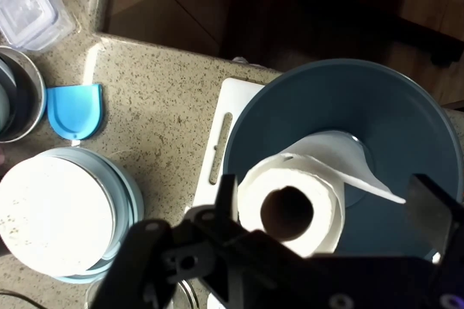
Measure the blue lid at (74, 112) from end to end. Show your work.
True size ~ 10.1 cm
Endpoints: (73, 86), (77, 139)
Apparent size = sqrt((77 - 73)**2 + (139 - 86)**2) = 53 px
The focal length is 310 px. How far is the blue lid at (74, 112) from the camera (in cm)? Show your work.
Distance from the camera = focal length * true size / apparent size = 310 * 10.1 / 53 = 59.1 cm
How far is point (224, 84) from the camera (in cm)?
54.4
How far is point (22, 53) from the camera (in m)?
0.564
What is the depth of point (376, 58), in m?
1.318
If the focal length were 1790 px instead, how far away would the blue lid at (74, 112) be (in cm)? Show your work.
Distance from the camera = focal length * true size / apparent size = 1790 * 10.1 / 53 = 341.1 cm
